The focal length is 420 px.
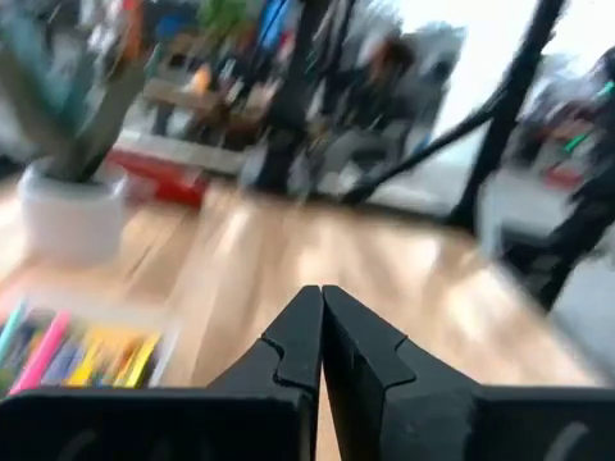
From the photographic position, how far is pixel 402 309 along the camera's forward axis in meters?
0.49

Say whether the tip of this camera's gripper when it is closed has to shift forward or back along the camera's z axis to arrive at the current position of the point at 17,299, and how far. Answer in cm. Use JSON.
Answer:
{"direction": "forward", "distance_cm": 21.5}

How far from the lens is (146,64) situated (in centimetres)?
37.4

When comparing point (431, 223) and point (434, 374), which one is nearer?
point (434, 374)

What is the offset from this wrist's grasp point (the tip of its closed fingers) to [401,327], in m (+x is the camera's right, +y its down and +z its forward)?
(0.097, 0.086, 0.346)

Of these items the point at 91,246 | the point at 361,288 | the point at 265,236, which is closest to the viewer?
the point at 91,246

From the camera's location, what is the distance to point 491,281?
24.64 inches

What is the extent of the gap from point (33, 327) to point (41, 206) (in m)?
0.15

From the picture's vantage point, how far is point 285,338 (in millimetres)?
73

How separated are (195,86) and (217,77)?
10.2cm

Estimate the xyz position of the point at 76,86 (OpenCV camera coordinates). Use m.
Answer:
(-0.215, -0.134, 0.375)

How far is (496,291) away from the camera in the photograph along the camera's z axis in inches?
23.50

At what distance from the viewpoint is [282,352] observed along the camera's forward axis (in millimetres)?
68

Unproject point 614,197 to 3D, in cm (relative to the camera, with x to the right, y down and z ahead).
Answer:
(55.8, -5.9, 77.2)

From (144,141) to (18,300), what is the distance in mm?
563

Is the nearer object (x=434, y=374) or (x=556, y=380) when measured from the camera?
(x=434, y=374)

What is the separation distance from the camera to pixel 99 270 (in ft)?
1.38

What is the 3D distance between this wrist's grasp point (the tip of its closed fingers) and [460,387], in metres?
0.06

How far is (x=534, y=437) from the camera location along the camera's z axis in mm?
37

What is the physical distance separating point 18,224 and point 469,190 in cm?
70.3

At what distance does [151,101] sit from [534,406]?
6.248 feet

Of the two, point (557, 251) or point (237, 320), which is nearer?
point (237, 320)

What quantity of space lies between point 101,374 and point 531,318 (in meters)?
0.51

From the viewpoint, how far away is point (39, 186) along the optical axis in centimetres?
39.9

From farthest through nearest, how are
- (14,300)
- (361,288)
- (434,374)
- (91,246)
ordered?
(361,288), (91,246), (14,300), (434,374)

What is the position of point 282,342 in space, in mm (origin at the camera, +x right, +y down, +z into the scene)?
(-4, 19, 72)

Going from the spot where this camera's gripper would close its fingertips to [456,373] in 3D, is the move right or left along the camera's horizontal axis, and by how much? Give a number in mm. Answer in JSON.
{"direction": "right", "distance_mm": 18}
